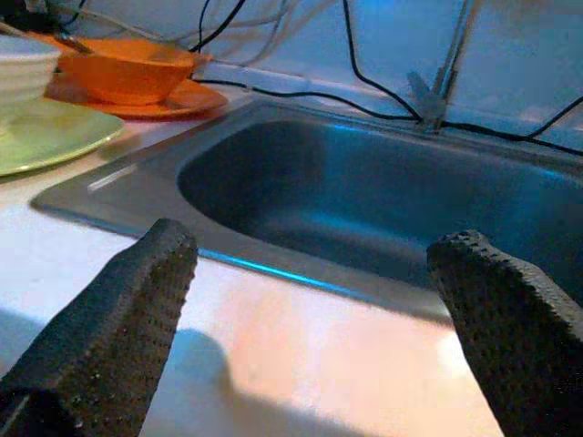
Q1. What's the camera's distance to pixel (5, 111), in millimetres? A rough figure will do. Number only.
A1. 256

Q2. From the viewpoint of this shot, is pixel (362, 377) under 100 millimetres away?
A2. no

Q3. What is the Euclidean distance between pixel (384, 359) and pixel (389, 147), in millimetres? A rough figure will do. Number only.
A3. 398

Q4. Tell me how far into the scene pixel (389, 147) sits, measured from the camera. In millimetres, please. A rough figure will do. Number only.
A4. 499

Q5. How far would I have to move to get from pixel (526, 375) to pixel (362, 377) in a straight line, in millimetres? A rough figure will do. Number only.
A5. 76

